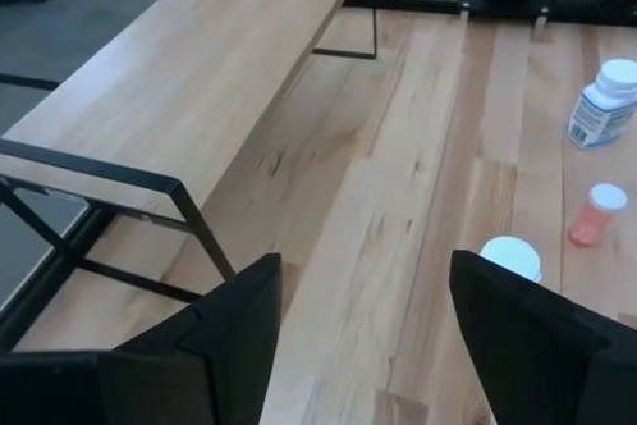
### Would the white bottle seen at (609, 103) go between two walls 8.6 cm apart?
Yes

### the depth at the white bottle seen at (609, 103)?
15.7 in

